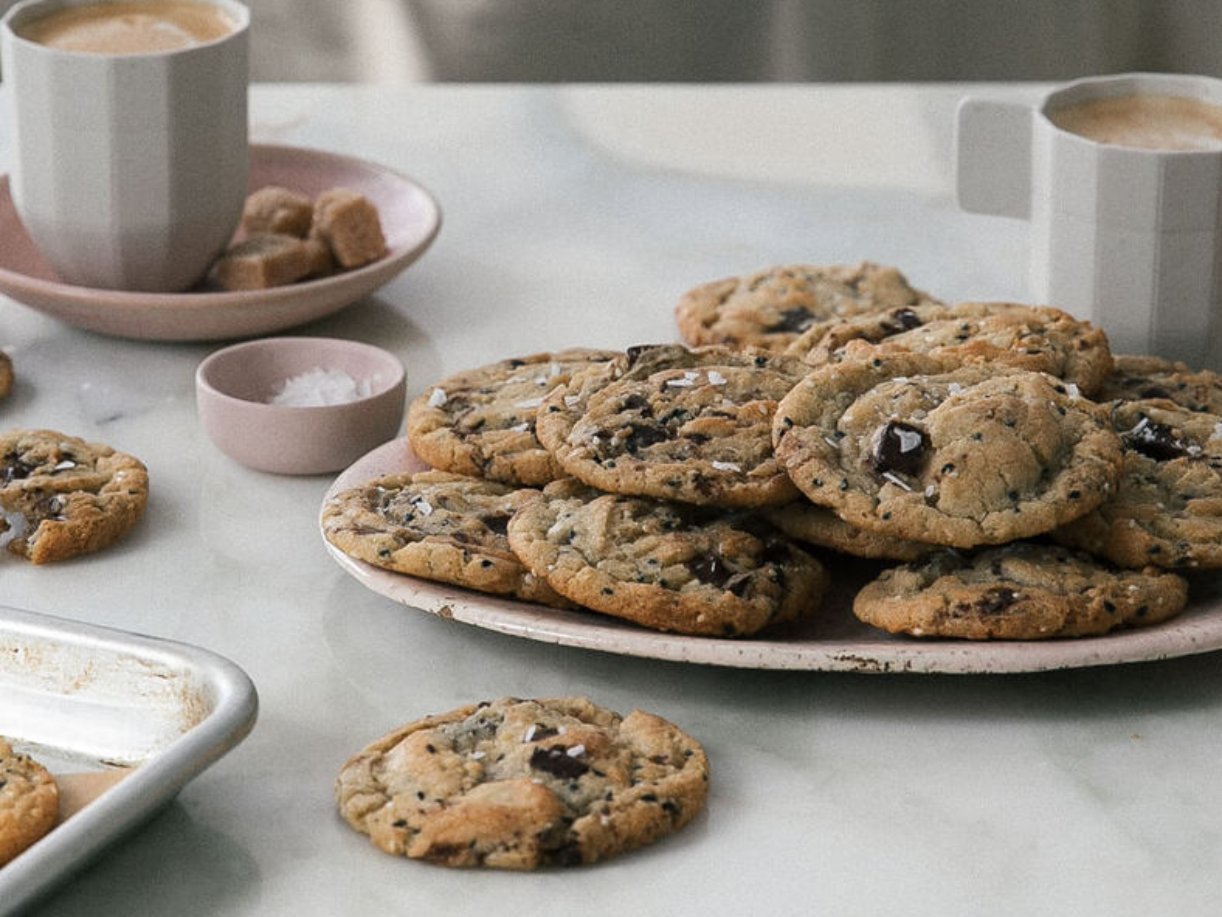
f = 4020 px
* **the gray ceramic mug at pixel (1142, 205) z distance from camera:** 1.169 m
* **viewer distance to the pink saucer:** 1.235 m
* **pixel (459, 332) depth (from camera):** 1.266 m
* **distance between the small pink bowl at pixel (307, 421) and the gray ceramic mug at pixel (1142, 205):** 0.251 m
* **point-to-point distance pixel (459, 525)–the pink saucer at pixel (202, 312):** 0.189 m
